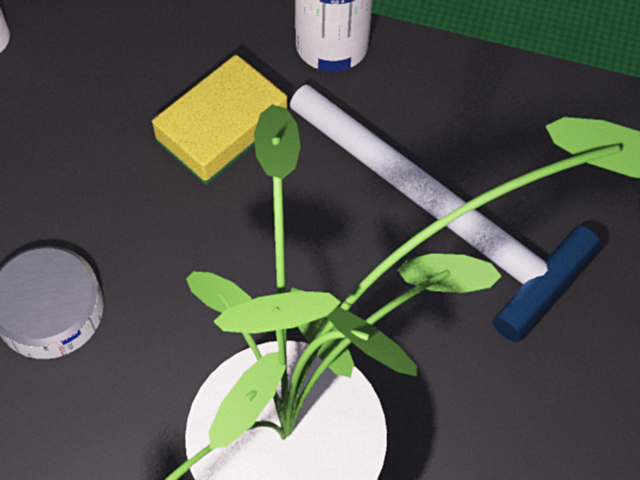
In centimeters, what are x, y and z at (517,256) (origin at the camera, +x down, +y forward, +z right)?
(1.3, 85.8, 15.8)

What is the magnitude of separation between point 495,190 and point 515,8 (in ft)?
5.77

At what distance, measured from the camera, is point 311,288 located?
86.9cm

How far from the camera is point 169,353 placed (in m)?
0.84

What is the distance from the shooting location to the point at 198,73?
967 mm

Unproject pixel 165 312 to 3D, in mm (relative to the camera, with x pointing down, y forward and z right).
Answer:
(58, 857, -124)

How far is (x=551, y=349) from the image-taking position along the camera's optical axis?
84.8 centimetres

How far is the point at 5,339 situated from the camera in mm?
821

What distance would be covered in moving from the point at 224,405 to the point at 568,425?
0.36m

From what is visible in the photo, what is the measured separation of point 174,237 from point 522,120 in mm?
323

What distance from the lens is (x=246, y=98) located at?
0.92m

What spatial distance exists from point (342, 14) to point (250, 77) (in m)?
0.10

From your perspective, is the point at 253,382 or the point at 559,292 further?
the point at 559,292

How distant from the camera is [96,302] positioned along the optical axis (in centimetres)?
82.7

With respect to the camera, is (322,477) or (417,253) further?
(417,253)

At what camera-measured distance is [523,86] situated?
966 mm

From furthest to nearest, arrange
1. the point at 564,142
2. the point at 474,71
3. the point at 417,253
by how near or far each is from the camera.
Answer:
the point at 474,71 → the point at 417,253 → the point at 564,142
